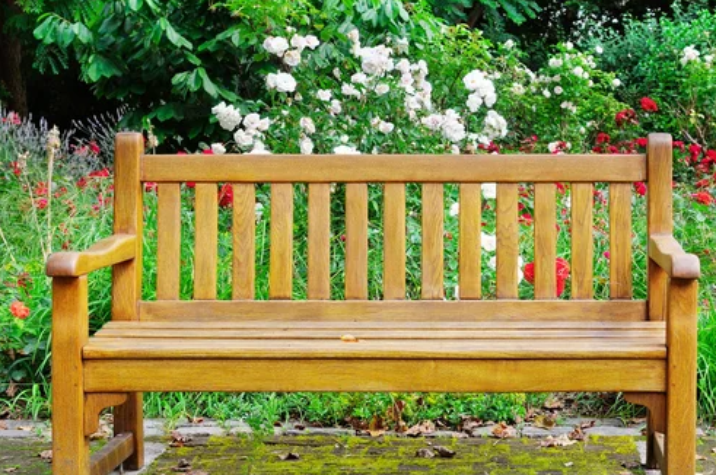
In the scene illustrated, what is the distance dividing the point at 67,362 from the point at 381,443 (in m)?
1.43

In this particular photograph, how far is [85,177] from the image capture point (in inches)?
265

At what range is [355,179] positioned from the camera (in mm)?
3656

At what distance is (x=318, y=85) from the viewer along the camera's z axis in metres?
5.96

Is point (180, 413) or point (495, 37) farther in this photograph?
point (495, 37)

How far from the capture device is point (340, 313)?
12.0ft

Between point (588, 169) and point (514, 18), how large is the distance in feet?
27.2

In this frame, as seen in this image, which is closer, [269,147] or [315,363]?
[315,363]

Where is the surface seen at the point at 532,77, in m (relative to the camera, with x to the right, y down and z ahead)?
(1.34, -1.23, 8.13)

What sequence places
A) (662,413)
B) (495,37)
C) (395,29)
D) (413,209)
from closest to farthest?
(662,413)
(413,209)
(395,29)
(495,37)

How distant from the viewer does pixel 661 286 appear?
3.57 meters

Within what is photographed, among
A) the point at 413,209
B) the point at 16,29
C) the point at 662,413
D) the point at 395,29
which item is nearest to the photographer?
the point at 662,413

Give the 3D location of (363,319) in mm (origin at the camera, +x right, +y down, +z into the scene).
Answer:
(20, 284, 3651)

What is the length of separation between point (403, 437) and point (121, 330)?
1294mm

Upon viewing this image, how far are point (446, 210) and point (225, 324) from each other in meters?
2.13

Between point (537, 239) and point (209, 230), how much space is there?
1.14 m

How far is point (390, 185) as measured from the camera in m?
3.69

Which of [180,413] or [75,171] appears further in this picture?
[75,171]

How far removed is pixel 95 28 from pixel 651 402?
5.82m

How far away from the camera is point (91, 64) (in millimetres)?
7644

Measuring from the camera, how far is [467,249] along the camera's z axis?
3.67 metres

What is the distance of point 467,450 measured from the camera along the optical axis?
3.93 metres

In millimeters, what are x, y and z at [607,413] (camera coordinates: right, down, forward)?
(1042, 734, 4402)
